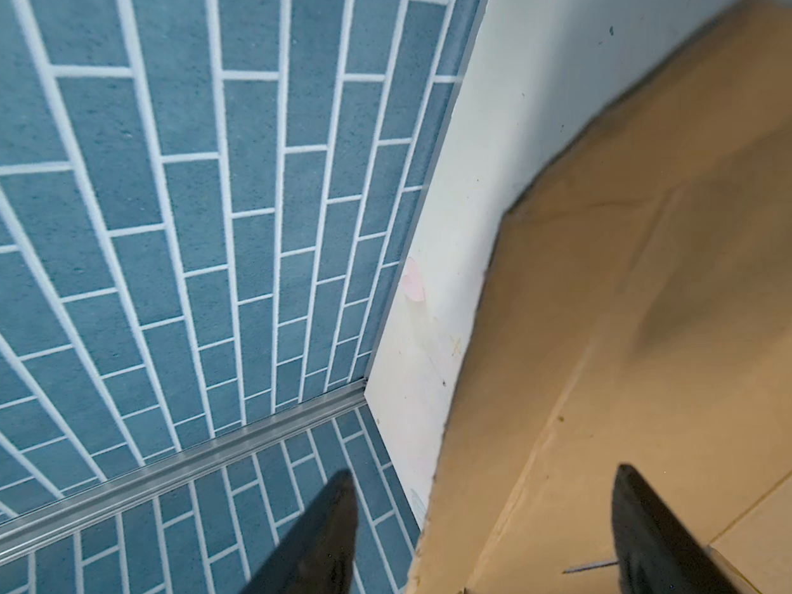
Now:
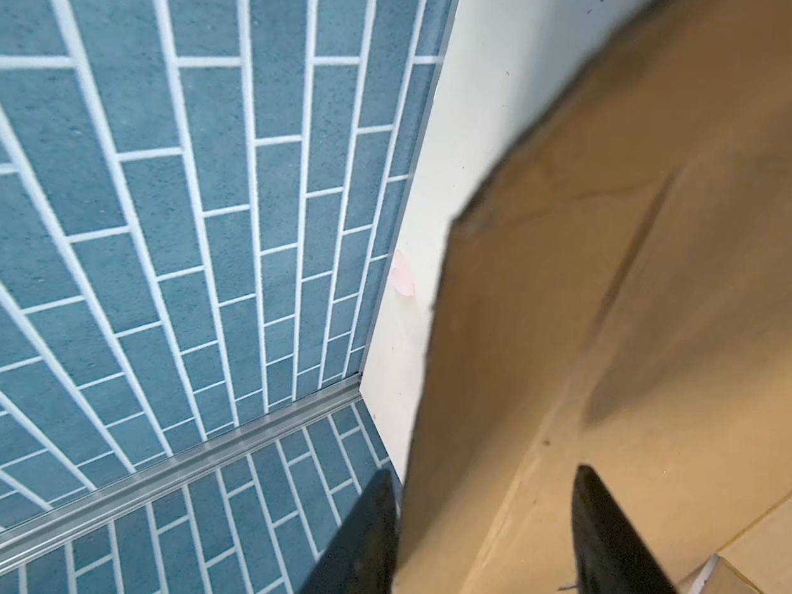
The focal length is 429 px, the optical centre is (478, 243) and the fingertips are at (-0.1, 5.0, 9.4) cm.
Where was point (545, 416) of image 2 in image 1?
[563, 391]
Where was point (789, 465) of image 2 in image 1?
[776, 456]
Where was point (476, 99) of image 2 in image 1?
[493, 117]
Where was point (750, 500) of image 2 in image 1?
[741, 490]
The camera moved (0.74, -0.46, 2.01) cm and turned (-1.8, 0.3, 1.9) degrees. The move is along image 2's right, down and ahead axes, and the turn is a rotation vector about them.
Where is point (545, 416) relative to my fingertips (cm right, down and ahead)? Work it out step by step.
Same point in image 1: (563, 391)
Lens distortion: small
With the camera's turn undone = (563, 391) rotated by (1.8, -0.3, -1.9) degrees = (564, 373)
Disparity in y = 373 - 416 = -43 px
Pixels from centre = 373 - 243 = 130 px
Depth = (focal length * move down - pixels from centre * move ahead) / disparity = (429 * (-0.46) - 130 * 2.01) / (-43) = (-197.34 - 261.3) / (-43) = -458.64 / (-43) = 10.7 cm
Right of the camera: about 1.7 cm
Down from the camera: about 4.0 cm
Offset = (right, down, depth) - fingertips = (1.7, 4.0, 10.7) - (-0.1, 5.0, 9.4) = (1.8, -1.0, 1.3) cm
Between the fingers? no
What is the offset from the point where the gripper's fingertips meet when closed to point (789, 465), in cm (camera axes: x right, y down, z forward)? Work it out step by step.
Same point in image 1: (776, 456)
Lens distortion: small
With the camera's turn undone = (776, 456) rotated by (1.8, -0.3, -1.9) degrees = (775, 429)
Disparity in y = 429 - 465 = -36 px
Pixels from centre = 429 - 243 = 186 px
Depth = (focal length * move down - pixels from centre * move ahead) / disparity = (429 * (-0.46) - 186 * 2.01) / (-36) = (-197.34 - 373.86) / (-36) = -571.2 / (-36) = 15.9 cm
Right of the camera: about 11.5 cm
Down from the camera: about 7.7 cm
Offset = (right, down, depth) - fingertips = (11.5, 7.7, 15.9) - (-0.1, 5.0, 9.4) = (11.6, 2.7, 6.5) cm
Between the fingers? no
